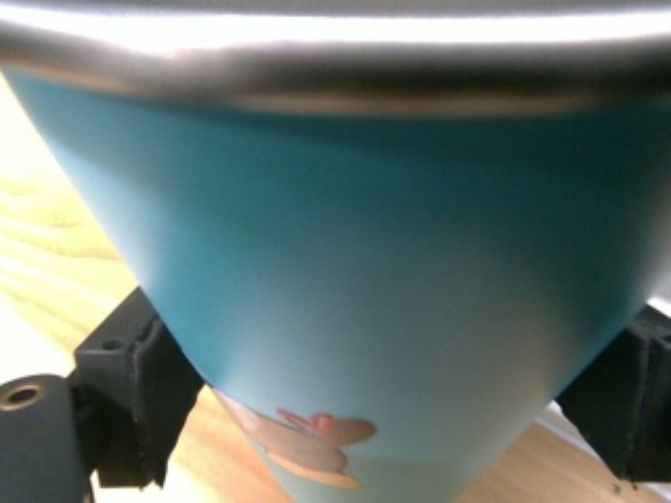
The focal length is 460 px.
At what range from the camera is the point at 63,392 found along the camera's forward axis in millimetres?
62

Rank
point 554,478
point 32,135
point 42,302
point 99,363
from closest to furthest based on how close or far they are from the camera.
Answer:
point 99,363 < point 554,478 < point 42,302 < point 32,135

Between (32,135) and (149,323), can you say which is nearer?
(149,323)

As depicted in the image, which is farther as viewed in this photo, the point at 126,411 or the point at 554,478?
the point at 554,478

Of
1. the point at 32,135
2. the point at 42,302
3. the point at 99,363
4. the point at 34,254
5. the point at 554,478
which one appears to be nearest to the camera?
the point at 99,363

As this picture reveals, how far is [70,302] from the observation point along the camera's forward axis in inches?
8.79

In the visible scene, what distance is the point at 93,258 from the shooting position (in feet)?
0.798

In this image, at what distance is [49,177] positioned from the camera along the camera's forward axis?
0.292 m

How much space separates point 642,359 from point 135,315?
80mm

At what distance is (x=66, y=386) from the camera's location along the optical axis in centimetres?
6.3

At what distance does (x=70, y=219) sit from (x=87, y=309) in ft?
0.243

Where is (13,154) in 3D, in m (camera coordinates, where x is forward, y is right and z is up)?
(0.312, -0.225, 0.068)

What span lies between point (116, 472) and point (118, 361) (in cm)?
1.9

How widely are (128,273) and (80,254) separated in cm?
3.4

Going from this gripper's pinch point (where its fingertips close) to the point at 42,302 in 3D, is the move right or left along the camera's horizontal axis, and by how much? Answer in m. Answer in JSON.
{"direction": "left", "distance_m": 0.153}

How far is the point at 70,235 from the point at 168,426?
0.726 ft

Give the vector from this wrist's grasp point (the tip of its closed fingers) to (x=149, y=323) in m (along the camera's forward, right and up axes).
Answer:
(-0.038, -0.037, -0.005)

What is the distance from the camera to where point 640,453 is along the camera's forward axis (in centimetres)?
7.2

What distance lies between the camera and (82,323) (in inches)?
8.46

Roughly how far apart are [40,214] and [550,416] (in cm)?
28.8

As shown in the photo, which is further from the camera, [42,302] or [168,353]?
[42,302]

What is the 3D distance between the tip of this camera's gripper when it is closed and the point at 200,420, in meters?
0.110

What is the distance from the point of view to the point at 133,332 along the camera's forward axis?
7.1cm

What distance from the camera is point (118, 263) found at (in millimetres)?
241

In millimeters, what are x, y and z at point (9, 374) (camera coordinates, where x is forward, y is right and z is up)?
(197, -144, -54)

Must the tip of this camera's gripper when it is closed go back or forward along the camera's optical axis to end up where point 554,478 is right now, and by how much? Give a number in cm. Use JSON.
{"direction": "forward", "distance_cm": 4.9}

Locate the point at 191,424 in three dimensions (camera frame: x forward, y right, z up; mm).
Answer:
(180, -57, -69)
